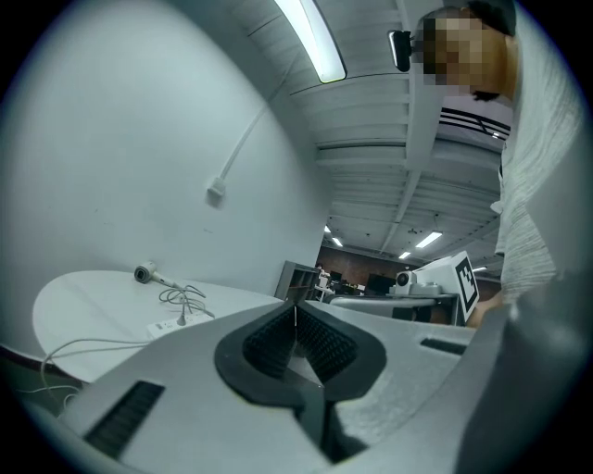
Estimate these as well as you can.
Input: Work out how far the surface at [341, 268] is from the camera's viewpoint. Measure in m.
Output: about 4.65 m
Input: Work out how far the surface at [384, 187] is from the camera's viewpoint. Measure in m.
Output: about 2.14 m
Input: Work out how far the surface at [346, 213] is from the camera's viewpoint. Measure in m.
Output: about 3.54 m
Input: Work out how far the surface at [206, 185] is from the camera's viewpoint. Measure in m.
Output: about 0.70 m
